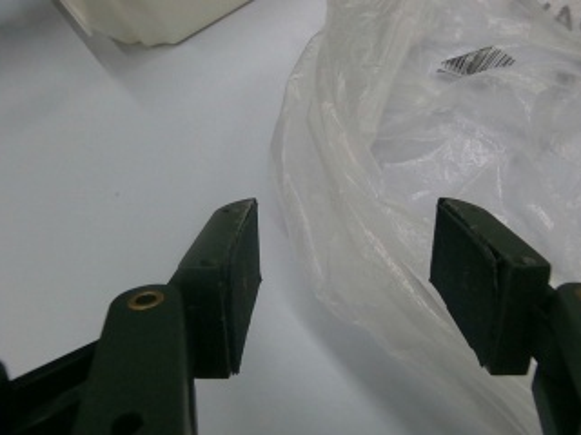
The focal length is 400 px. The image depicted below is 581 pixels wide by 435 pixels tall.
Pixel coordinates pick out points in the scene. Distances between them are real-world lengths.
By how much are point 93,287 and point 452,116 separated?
20.5 centimetres

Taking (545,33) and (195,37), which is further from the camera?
(195,37)

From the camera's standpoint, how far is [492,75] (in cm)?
21.0

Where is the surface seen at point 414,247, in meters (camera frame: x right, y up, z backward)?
(0.054, -0.013, -0.168)

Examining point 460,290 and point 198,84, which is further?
point 198,84

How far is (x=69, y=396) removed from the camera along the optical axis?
6.6cm

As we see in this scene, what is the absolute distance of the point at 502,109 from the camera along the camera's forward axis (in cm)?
19.7

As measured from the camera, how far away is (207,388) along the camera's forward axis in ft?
0.536

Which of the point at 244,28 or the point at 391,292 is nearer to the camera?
the point at 391,292

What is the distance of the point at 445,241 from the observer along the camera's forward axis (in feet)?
0.310

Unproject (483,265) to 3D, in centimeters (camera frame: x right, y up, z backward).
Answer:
(3.9, -1.0, -7.6)

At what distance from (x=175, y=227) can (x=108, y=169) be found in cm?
7.3

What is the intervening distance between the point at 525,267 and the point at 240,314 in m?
0.055

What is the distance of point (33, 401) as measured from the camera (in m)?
0.065

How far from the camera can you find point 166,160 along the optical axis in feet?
0.798

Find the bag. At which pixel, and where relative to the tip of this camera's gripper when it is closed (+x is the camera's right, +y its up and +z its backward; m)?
(523,153), offset (0.094, 0.038, -0.070)

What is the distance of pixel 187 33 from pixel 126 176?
13.3cm

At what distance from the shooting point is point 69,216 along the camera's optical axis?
23.8 cm
